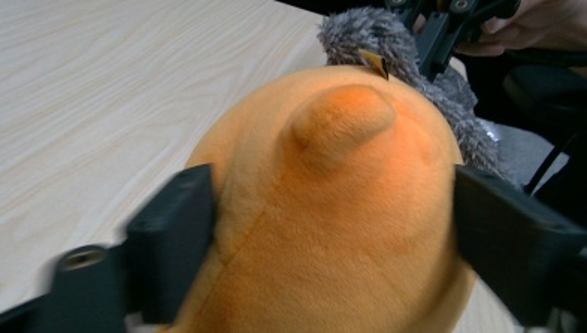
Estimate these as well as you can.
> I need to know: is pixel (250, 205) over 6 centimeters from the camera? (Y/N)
Y
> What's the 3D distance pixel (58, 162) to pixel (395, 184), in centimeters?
20.2 centimeters
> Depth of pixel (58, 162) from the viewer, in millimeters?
195 millimeters
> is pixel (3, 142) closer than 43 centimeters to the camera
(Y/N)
Y
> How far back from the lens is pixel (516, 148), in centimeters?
150.3 centimeters
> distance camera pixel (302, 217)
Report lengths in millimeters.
76 millimeters
